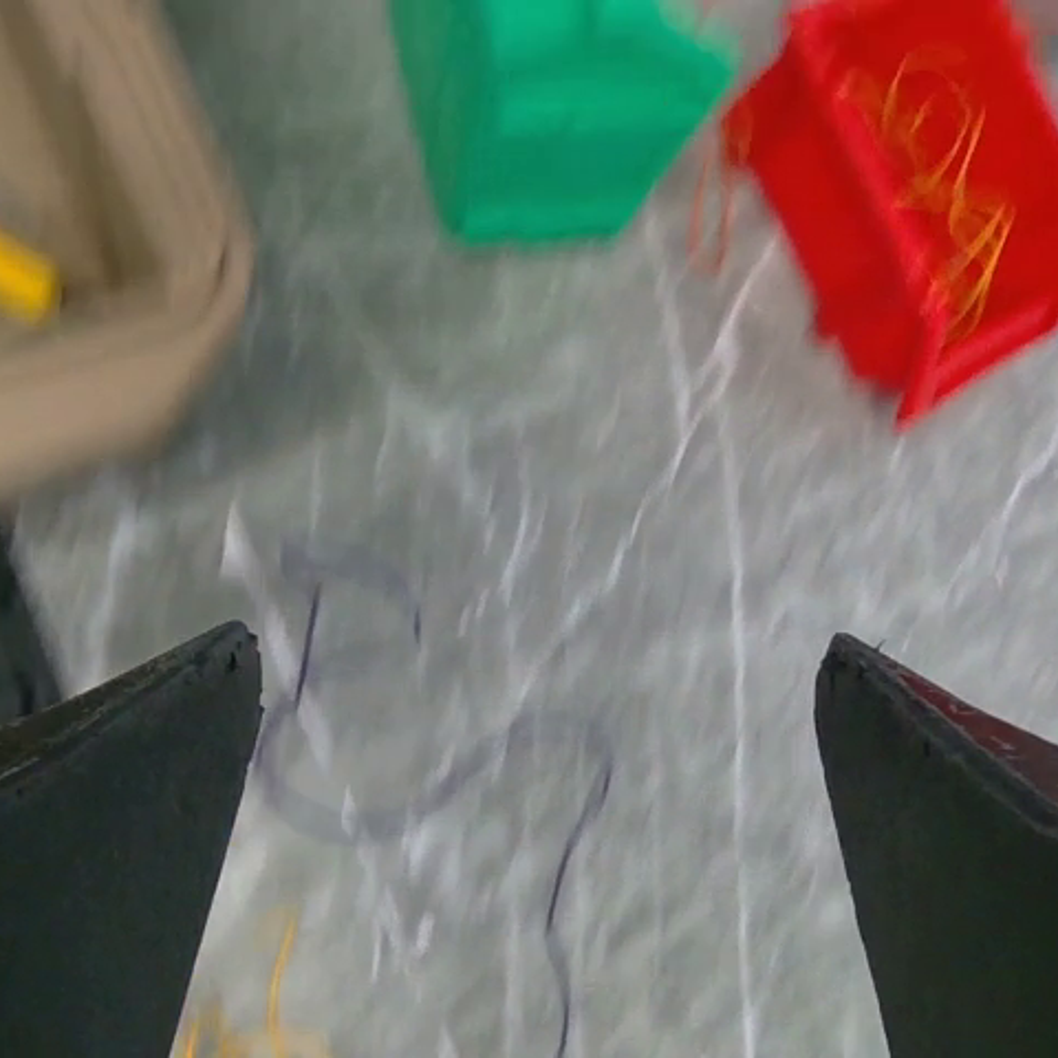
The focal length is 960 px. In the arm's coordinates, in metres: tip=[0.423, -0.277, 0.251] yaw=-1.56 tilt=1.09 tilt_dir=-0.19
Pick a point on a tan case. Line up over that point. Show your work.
Tan case: pixel (76, 397)
Spot straight below the gripper: (340, 672)
Offset right in the image ≈ -0.076 m
Offset up in the image ≈ 0.049 m
Image right, in the arm's axes = (cos(yaw), sin(yaw)) = (cos(-1.56), sin(-1.56)) = (0.011, -1.000)
Image up, in the arm's axes = (-sin(yaw), cos(yaw)) = (1.000, 0.011)
Move = offset right * image right + offset up * image up = -0.076 * (0.011, -1.000) + 0.049 * (1.000, 0.011) = (0.048, 0.077) m
Target = tip + move = (0.423, -0.277) + (0.048, 0.077) = (0.471, -0.200) m
Length of the move = sqrt(0.048^2 + 0.077^2) = 0.091 m
Lined up before the move (within 0.02 m)? 0.091 >= 0.02, so no
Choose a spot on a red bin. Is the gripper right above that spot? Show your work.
Red bin: pixel (973, 208)
Spot straight below the gripper: (340, 672)
Offset right in the image ≈ 0.290 m
Offset up in the image ≈ 0.233 m
Image right, in the arm's axes = (cos(yaw), sin(yaw)) = (cos(-1.56), sin(-1.56)) = (0.011, -1.000)
Image up, in the arm's axes = (-sin(yaw), cos(yaw)) = (1.000, 0.011)
Move = offset right * image right + offset up * image up = 0.290 * (0.011, -1.000) + 0.233 * (1.000, 0.011) = (0.236, -0.287) m
Target = tip + move = (0.423, -0.277) + (0.236, -0.287) = (0.659, -0.564) m
Length of the move = sqrt(0.236^2 + (-0.287)^2) = 0.372 m
Lined up (within 0.02 m)? 0.372 >= 0.02, so no
